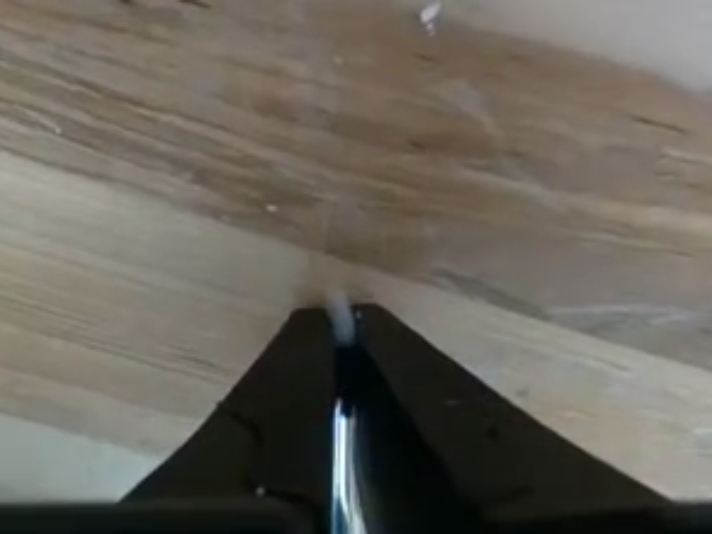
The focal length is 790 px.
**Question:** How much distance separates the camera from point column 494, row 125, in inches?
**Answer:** 4 inches, roughly.

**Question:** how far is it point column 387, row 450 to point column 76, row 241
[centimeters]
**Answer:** Approximately 5 centimeters.

